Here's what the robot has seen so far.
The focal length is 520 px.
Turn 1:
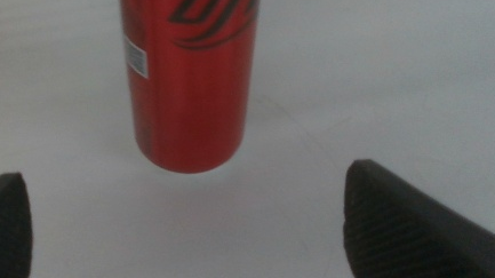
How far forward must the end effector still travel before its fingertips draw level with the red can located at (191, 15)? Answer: 73 mm
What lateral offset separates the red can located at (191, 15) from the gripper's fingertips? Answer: right 2 mm
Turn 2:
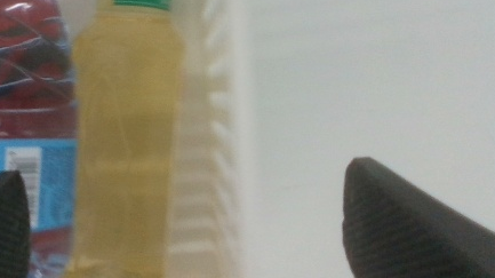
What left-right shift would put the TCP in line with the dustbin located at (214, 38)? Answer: right 21 mm
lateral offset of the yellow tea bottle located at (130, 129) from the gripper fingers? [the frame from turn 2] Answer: left 24 mm
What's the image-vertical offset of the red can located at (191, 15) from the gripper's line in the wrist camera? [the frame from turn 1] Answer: up 26 mm
